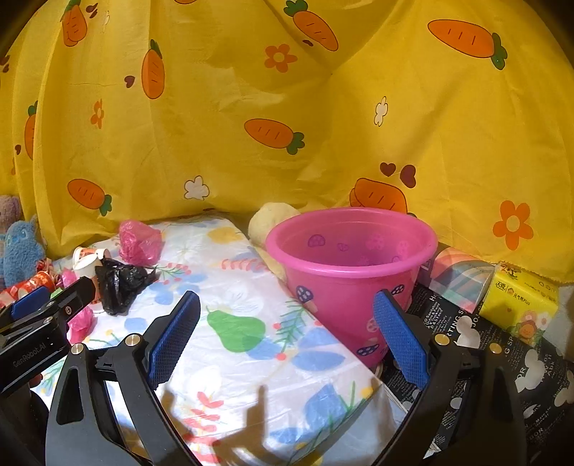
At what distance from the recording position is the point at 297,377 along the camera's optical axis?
0.593 feet

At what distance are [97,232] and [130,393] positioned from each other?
659 mm

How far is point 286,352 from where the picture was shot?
210 mm

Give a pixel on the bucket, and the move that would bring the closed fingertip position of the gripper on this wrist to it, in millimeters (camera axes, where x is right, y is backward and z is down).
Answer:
(352, 251), offset (130, -291, -4)

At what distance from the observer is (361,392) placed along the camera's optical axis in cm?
15.7

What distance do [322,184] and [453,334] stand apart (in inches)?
20.45

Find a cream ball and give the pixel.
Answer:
(269, 222)

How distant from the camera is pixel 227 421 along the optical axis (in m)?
0.14

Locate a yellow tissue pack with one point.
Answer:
(520, 301)

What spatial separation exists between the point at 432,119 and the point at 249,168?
466 mm

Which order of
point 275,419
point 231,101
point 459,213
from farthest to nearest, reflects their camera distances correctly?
point 231,101 → point 459,213 → point 275,419

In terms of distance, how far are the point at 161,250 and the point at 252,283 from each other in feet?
0.79

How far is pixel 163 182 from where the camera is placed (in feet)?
1.50

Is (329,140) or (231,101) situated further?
(329,140)

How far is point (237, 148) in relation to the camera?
0.56m

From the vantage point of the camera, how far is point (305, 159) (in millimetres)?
616

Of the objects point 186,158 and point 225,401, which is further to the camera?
point 186,158

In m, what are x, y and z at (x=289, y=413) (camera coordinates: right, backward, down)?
(0.004, -0.145, 0.154)

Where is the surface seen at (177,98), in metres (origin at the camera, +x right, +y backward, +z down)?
(-0.255, -0.408, -0.325)

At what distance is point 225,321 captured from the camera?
258mm
